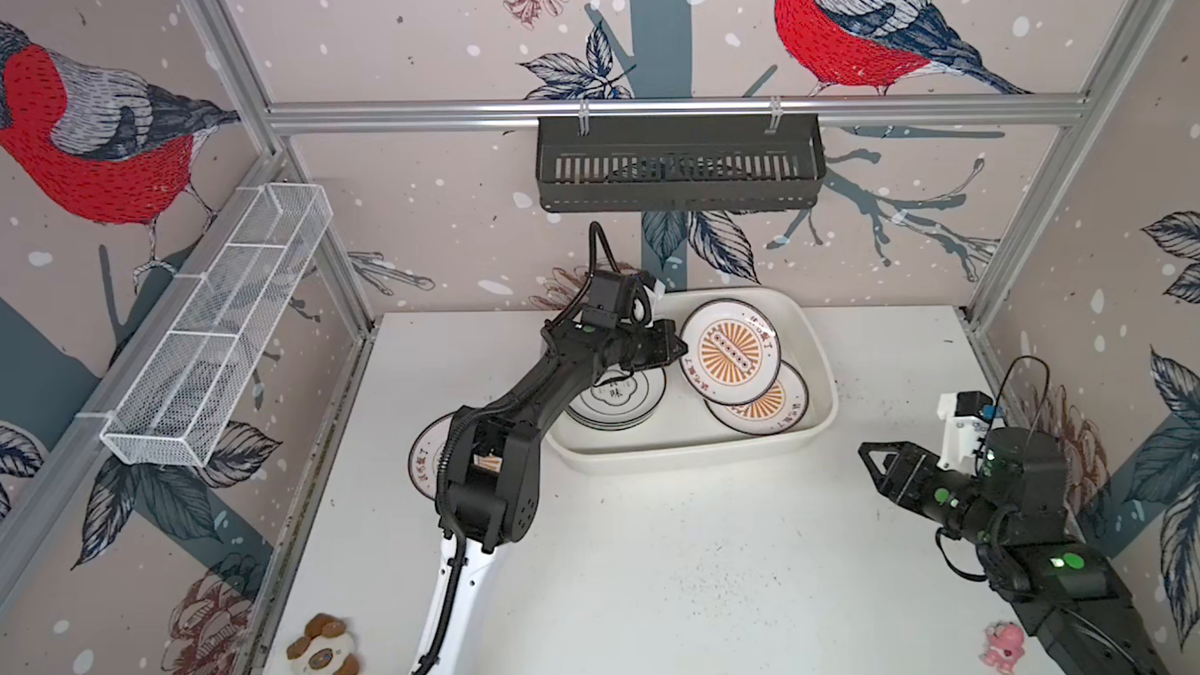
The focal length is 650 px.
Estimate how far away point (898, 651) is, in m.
0.857
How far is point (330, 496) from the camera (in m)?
1.005
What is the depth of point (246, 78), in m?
0.888
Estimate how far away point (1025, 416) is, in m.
1.133
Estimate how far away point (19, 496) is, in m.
0.590
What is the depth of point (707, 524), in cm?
96.1
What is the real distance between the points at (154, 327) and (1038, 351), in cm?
128.0
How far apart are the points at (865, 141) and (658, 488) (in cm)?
63.4
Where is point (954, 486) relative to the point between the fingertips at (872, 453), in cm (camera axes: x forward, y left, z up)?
-12.2, -4.0, -1.9
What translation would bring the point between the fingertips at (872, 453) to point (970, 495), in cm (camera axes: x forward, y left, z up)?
-13.4, -5.0, -2.5
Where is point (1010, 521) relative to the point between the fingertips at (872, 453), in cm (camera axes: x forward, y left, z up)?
-20.8, -4.8, -3.5
